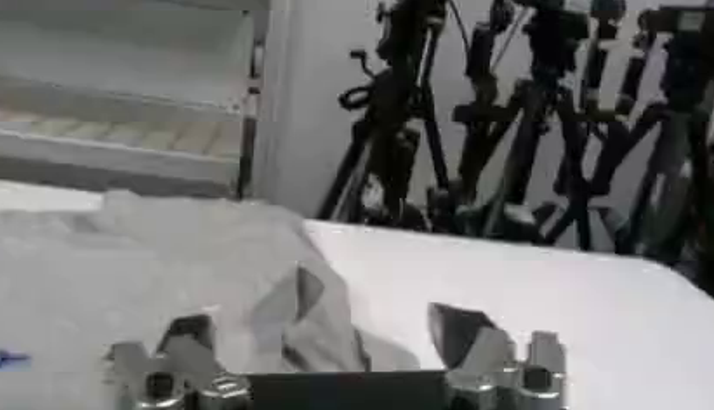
Is the separation between the spot at pixel [468, 32] and the camera under 43 in? no
Is the separation between the spot at pixel [478, 174] and the camera under 90 in? yes
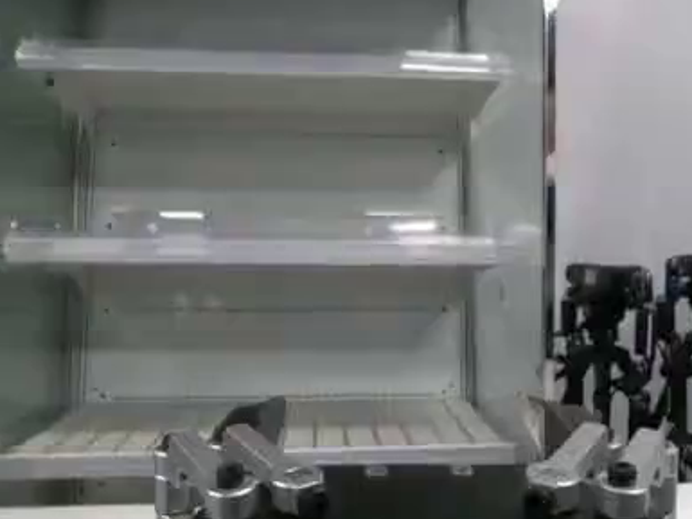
Is the separation between the spot at pixel [369, 22] and the camera under 100 in? yes
Is the separation between the spot at pixel [47, 2] and the camera under 20 in? no
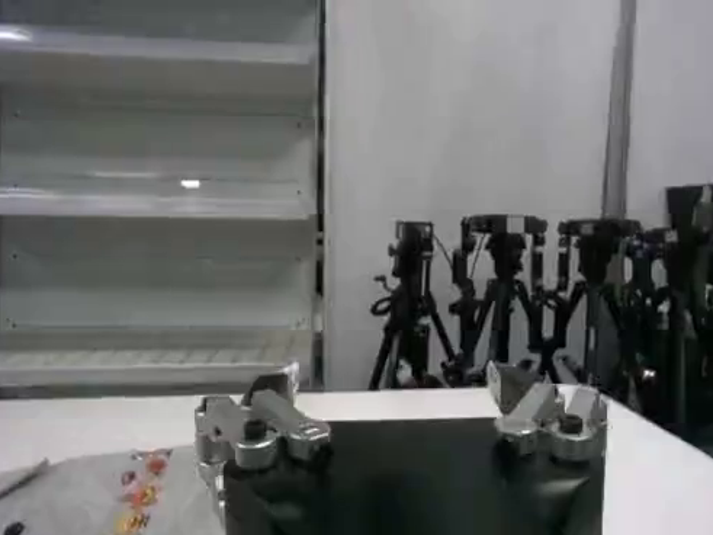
Is the separation between the spot at pixel [270, 102] and the camera under 40 in? no
Is the separation between the spot at pixel [443, 154] and the camera under 50 in? no
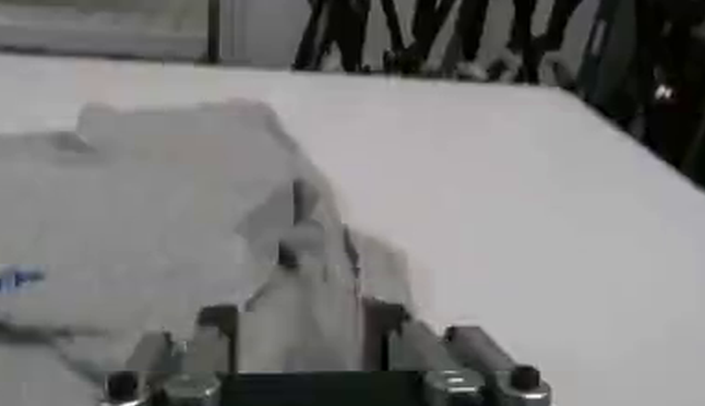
Is the separation between the spot at pixel [536, 74] and the camera under 30 in? no
Is the separation between the spot at pixel [248, 0] and the camera under 45 in? no
